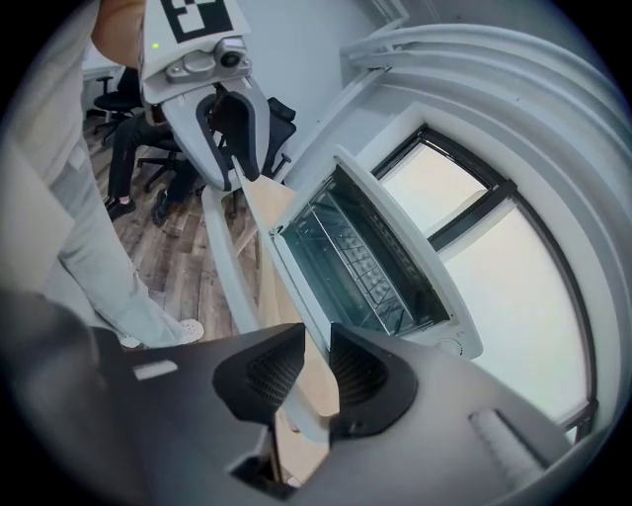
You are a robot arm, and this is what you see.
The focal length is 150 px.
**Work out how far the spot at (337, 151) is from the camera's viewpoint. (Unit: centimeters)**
about 23.4 centimeters

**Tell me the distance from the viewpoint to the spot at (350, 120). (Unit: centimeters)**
about 131.0 centimeters

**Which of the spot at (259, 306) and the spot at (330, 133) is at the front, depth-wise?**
the spot at (259, 306)

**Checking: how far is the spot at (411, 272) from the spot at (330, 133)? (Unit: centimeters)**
about 188.8 centimeters

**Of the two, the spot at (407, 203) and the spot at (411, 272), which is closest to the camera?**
the spot at (411, 272)

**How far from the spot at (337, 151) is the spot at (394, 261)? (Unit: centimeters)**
about 21.4 centimeters

